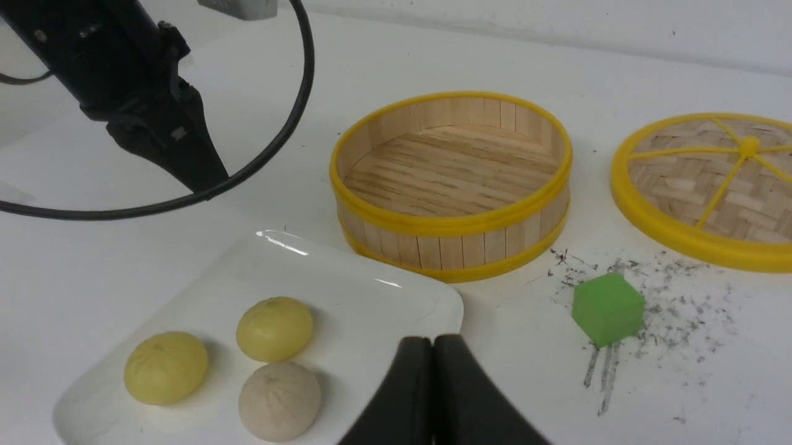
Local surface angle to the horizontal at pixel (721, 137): 8°
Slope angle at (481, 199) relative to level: 8°
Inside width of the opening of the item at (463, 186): 20.6 cm
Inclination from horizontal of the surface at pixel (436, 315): 32°
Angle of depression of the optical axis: 38°
